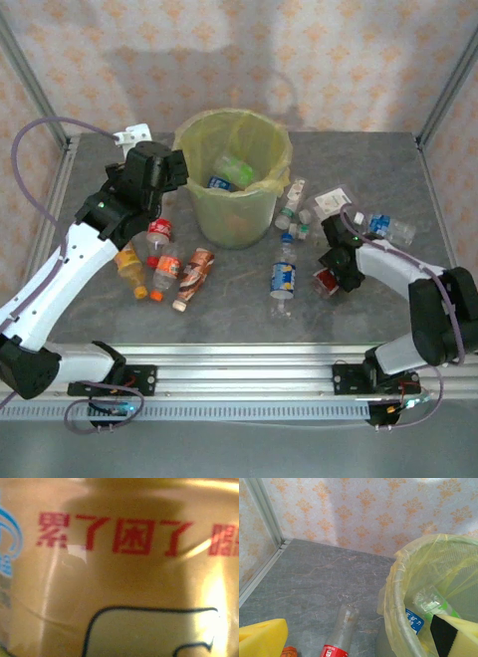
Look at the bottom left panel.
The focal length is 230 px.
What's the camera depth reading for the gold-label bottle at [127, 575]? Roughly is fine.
0.05 metres
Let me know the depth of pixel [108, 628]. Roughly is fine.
0.05 metres
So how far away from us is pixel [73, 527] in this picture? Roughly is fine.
0.05 metres
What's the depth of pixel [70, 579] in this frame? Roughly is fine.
0.05 metres
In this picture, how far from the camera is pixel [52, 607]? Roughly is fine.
0.05 metres
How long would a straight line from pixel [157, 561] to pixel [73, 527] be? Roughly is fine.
0.02 metres
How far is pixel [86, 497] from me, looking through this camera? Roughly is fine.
0.05 metres
